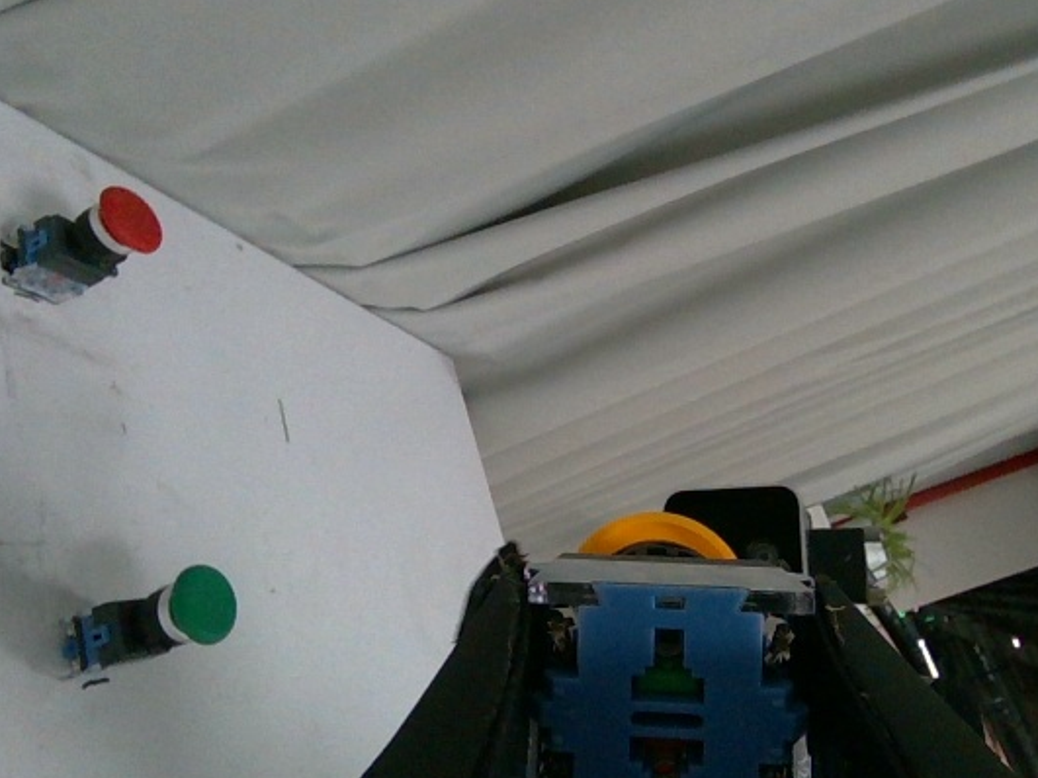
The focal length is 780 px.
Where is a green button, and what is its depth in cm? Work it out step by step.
Position in the image: (202, 597)
Edges: (203, 565), (203, 644)
Span in the image = 644 − 565 = 79 px
True span ≈ 3.6 cm
Depth = focal length × true span / span in the image = 780 × 3.6 / 79 = 35.5 cm
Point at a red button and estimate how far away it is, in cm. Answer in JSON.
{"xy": [128, 216], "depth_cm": 40.9}
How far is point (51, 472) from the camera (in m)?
0.394
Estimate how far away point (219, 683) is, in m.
0.446
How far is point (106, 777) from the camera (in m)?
0.360
